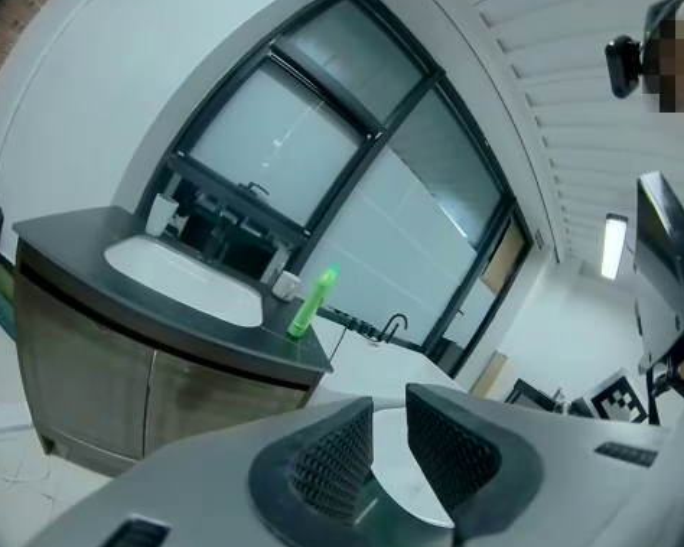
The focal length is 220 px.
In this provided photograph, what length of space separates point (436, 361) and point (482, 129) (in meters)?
2.58

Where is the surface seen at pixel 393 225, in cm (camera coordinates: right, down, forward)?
(38.0, -36.6, 159.9)

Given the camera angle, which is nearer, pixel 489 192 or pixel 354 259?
pixel 354 259

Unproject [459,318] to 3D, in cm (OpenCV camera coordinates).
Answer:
(134.0, 52.1, 222.7)

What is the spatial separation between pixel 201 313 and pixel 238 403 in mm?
231

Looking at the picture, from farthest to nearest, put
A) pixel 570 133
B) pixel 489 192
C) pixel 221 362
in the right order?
1. pixel 489 192
2. pixel 570 133
3. pixel 221 362

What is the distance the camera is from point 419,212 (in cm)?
164.1

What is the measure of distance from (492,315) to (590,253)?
1.78 metres

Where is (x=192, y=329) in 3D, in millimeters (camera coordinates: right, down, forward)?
(-293, 104, 392)

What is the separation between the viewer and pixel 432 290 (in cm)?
196.5

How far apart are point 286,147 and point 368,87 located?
2.344 ft

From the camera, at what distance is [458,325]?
2263mm

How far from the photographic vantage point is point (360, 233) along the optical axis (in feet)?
5.02

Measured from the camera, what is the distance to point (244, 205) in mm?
1157

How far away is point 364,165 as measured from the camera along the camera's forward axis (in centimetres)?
130.3

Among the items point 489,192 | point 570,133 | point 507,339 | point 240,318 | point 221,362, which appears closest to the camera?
point 221,362

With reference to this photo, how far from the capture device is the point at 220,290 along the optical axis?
0.62 metres

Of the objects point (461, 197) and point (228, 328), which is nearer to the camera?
point (228, 328)

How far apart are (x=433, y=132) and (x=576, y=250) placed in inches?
111.96

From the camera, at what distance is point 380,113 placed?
1310mm

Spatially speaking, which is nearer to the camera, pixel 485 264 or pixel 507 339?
pixel 485 264

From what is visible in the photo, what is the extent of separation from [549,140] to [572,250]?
6.574ft

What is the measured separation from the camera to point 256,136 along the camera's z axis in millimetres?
1124
